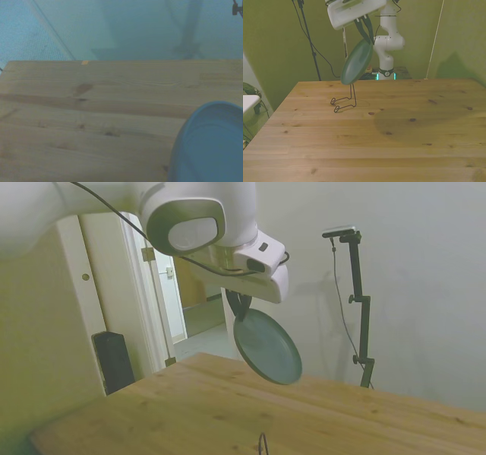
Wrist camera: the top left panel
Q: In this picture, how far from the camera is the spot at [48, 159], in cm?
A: Its depth is about 57.3 cm.
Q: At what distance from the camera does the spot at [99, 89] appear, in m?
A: 0.645 m or so.
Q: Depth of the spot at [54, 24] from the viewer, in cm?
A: Somewhere near 102.3 cm.
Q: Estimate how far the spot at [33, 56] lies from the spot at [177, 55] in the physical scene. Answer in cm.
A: Looks like 138.2 cm.
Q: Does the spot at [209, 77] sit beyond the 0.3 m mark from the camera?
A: Yes
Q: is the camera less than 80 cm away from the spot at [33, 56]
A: No
